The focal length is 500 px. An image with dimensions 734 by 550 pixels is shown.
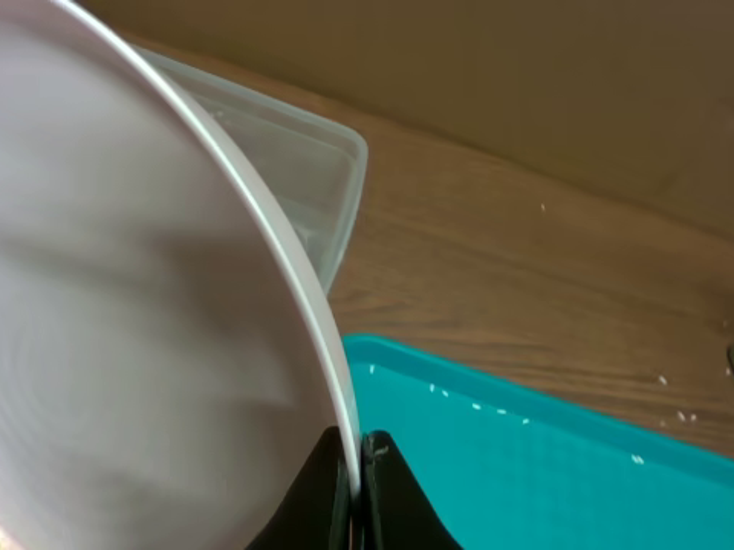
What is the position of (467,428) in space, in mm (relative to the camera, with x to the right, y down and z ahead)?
(70, 107, 348)

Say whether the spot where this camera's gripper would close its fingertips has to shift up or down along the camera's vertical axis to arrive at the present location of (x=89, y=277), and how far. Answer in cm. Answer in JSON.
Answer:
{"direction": "up", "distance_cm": 3.3}

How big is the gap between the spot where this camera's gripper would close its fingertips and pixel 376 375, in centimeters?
25.9

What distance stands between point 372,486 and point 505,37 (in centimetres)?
50.7

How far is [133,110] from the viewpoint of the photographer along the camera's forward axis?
3.75 inches

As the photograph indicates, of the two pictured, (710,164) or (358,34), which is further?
(710,164)

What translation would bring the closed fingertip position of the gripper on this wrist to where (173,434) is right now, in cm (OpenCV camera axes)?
(-4.3, 0.4, 2.0)

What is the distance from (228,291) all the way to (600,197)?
592 millimetres

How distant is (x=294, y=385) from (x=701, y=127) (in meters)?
0.592

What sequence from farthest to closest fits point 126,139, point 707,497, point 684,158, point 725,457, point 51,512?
point 684,158 → point 725,457 → point 707,497 → point 51,512 → point 126,139

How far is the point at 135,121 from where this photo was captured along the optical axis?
0.096 m

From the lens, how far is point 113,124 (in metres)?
0.098

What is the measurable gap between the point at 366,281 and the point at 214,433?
11.68 inches

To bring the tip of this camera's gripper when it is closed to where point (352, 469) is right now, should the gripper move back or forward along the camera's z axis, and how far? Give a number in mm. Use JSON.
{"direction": "back", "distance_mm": 21}

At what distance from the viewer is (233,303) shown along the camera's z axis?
10.1 cm

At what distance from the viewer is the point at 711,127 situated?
20.71 inches

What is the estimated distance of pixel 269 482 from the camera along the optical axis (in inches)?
4.23

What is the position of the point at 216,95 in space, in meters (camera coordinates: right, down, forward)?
(-0.102, -0.122, 0.334)

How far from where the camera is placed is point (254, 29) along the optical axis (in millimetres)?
508

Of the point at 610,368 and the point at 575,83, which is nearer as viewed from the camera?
the point at 610,368

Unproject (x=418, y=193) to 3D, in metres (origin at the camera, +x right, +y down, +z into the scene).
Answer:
(0.051, -0.081, 0.497)

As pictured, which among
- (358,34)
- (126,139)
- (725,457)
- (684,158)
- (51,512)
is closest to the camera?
(126,139)

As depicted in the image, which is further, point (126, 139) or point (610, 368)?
point (610, 368)

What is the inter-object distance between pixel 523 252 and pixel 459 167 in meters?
0.123

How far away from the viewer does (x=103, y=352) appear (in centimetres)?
11.6

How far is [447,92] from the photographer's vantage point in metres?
0.532

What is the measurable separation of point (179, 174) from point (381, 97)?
0.484 meters
